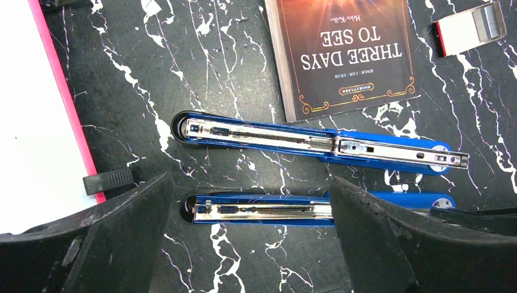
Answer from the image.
> Distance from the end of the fingers to the book, please.
approx. 17.3 cm
